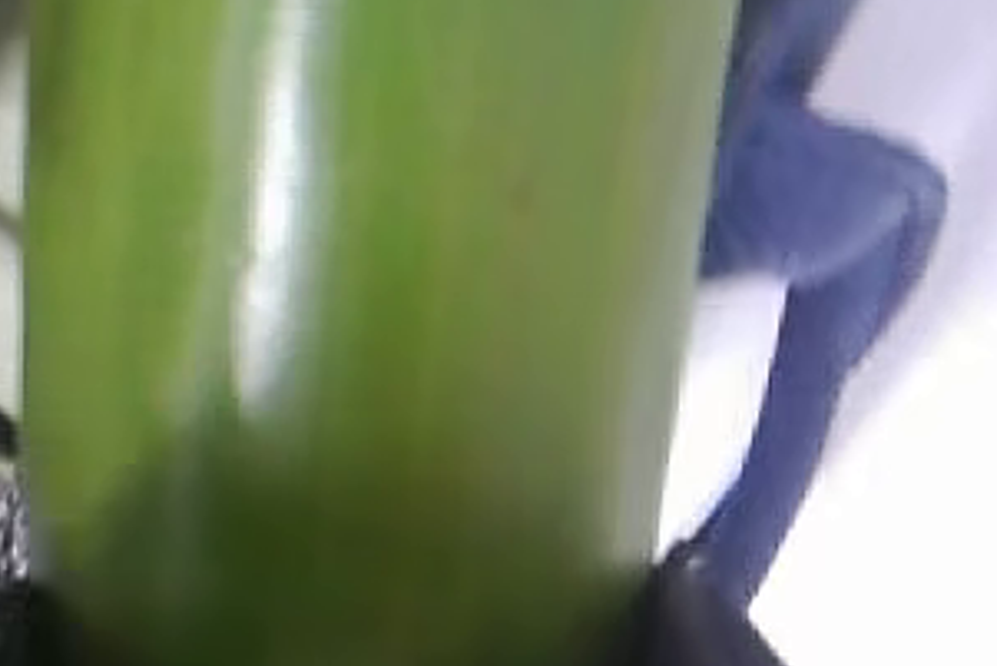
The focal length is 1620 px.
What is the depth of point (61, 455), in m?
0.108
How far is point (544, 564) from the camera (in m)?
0.104
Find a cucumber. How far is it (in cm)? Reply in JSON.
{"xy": [366, 279], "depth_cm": 9.6}
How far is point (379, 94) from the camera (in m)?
0.094
